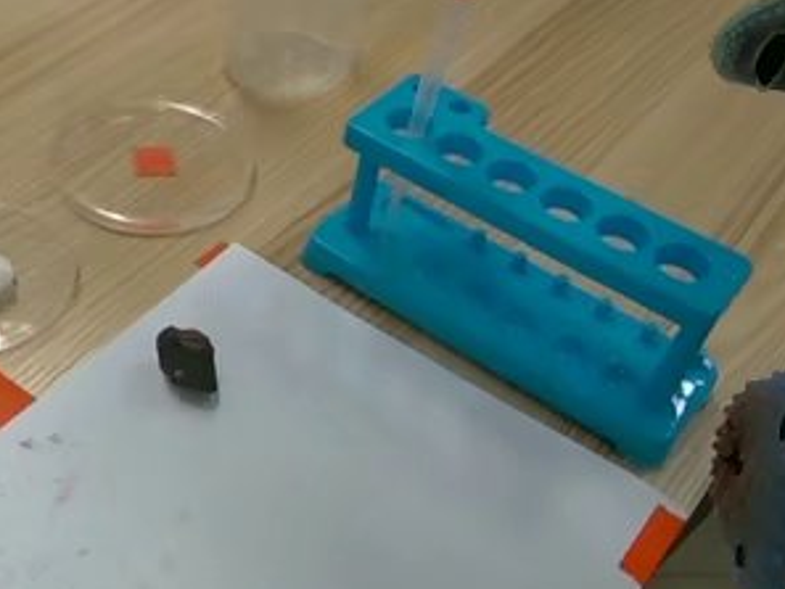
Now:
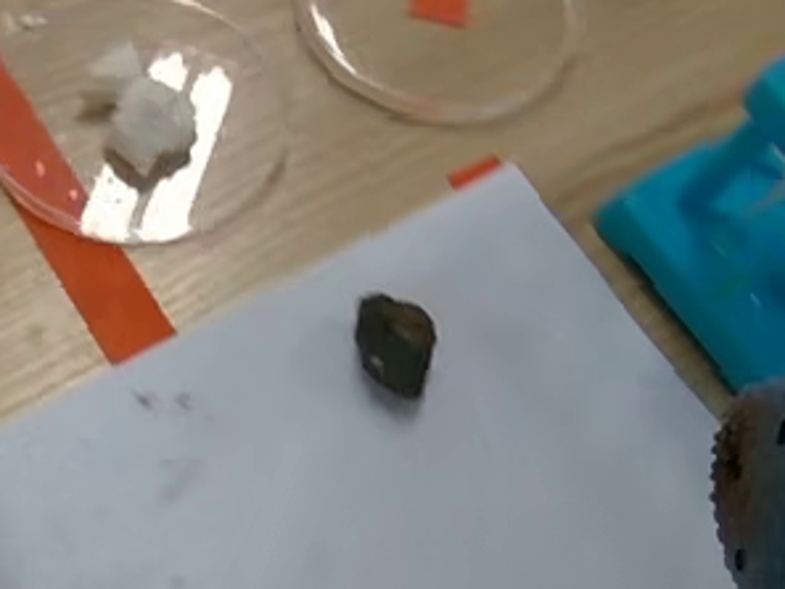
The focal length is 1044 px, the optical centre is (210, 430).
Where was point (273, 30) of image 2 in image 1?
[50, 207]
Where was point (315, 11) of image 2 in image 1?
[75, 191]
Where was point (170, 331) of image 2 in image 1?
[31, 398]
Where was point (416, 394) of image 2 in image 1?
[213, 388]
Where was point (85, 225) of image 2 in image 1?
out of view
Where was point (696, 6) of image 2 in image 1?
[327, 127]
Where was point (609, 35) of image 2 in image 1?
[275, 157]
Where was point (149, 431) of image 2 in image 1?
[35, 462]
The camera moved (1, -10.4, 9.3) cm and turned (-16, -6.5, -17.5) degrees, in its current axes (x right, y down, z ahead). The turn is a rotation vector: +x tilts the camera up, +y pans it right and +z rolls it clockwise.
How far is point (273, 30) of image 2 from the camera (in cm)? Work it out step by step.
Match in image 1: (50, 207)
Lens distortion: small
Without the rotation = (50, 207) rotated by (16, 6.5, 17.5) degrees = (287, -144)
Parallax in y = -144 - 30 = -174 px
Pixels from centre = -144 - 430 = -574 px
Depth = (focal length · move down - pixels from centre · move ahead) / parallax = (1044 · (-10.4) - (-574) · 9.3) / (-174) = (-10857.6 - (-5338.2)) / (-174) = -5519.4 / (-174) = 31.7 cm
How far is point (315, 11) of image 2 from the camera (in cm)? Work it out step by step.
Match in image 1: (75, 191)
Lens distortion: small
Without the rotation = (75, 191) rotated by (16, 6.5, 17.5) degrees = (319, -155)
Parallax in y = -155 - 11 = -166 px
Pixels from centre = -155 - 430 = -585 px
Depth = (focal length · move down - pixels from centre · move ahead) / parallax = (1044 · (-10.4) - (-585) · 9.3) / (-166) = (-10857.6 - (-5440.5)) / (-166) = -5417.1 / (-166) = 32.6 cm
